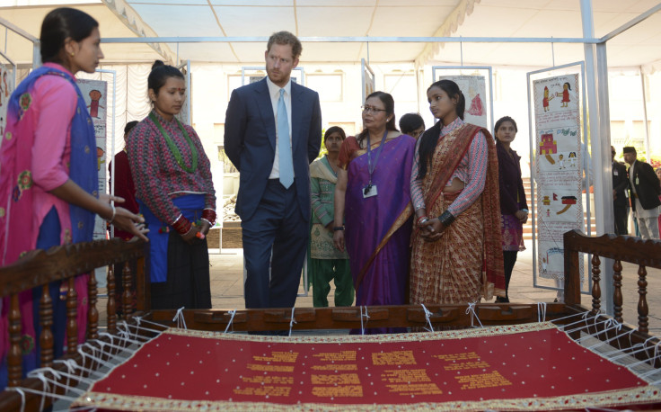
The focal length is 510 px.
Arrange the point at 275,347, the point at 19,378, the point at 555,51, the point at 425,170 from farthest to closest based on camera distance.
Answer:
the point at 555,51
the point at 425,170
the point at 275,347
the point at 19,378

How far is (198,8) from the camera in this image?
6840mm

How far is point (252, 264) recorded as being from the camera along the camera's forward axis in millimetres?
2418

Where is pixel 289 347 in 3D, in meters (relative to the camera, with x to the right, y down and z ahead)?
(-0.13, 0.45, 1.59)

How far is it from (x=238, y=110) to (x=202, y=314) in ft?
3.59

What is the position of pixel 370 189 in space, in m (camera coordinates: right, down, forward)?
(0.22, -0.09, 2.76)

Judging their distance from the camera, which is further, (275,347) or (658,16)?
(658,16)

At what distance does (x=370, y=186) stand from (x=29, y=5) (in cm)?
802

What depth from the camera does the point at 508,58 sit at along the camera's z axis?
32.2 feet

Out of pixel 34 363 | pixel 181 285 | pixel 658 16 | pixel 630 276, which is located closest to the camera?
pixel 34 363

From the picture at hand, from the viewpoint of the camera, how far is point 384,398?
48.4 inches

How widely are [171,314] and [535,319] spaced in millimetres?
1283

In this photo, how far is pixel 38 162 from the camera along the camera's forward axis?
1.37 metres

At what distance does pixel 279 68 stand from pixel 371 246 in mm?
1037

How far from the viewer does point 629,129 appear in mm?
13219

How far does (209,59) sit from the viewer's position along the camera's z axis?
377 inches

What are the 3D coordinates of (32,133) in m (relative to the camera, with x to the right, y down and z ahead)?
(-0.82, -0.20, 1.40)

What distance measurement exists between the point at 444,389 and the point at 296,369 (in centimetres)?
41

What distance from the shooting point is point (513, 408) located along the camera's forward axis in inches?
45.3

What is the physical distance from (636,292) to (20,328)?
15.9ft

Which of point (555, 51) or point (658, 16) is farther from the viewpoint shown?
point (555, 51)

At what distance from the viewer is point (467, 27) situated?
800cm
